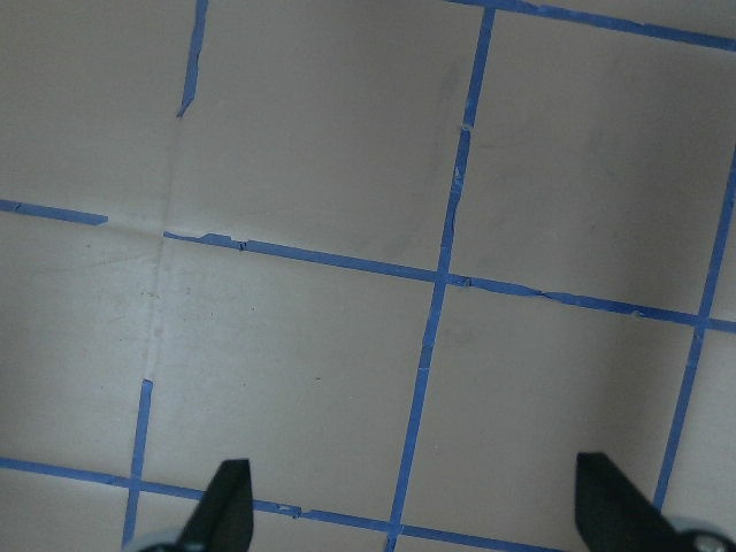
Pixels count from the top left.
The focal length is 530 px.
Estimate depth: the spot at pixel (526, 32). Measure in metres.
about 0.446 m
Estimate how far from the lens the spot at pixel (630, 269) is. Measure in metres.
about 0.469 m
In the actual world, the spot at pixel (630, 269) is how far from the spot at pixel (718, 427) in metres?
about 0.171 m
How far into the scene is the spot at pixel (636, 215), counting from the camera in metres?
about 0.464 m
